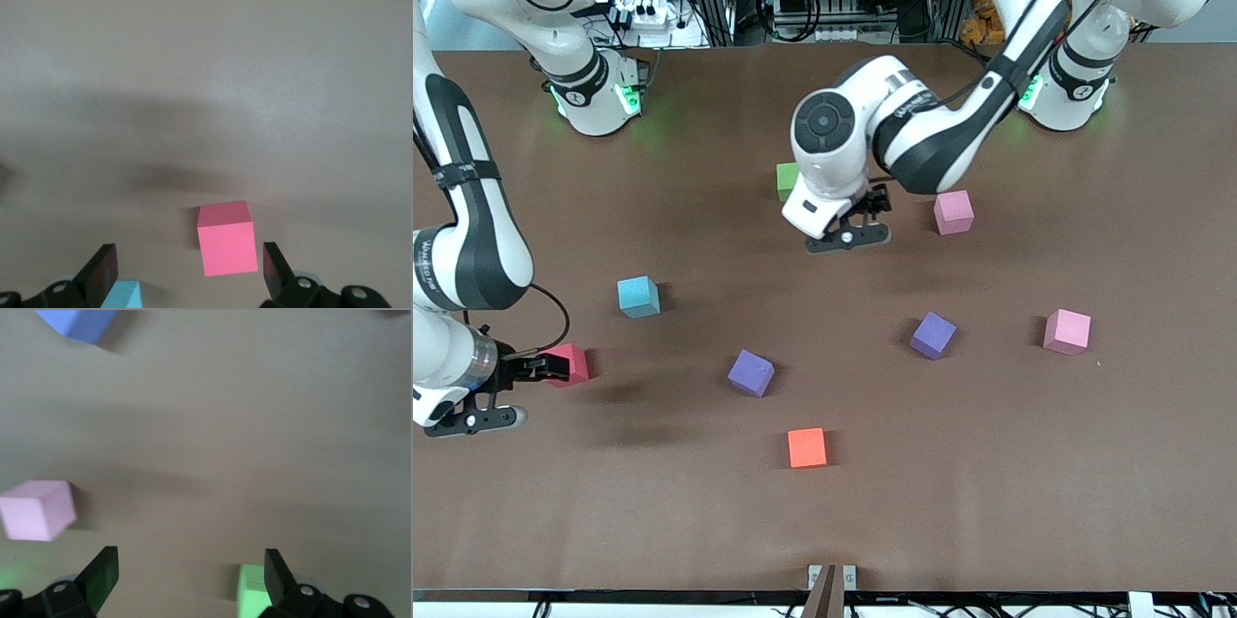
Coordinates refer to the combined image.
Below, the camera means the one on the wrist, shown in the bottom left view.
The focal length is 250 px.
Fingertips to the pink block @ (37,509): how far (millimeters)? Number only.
249
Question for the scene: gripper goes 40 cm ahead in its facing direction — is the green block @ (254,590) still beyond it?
No
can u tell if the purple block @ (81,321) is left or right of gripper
left
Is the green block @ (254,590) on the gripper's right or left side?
right
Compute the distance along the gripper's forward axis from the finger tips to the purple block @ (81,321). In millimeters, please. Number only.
102
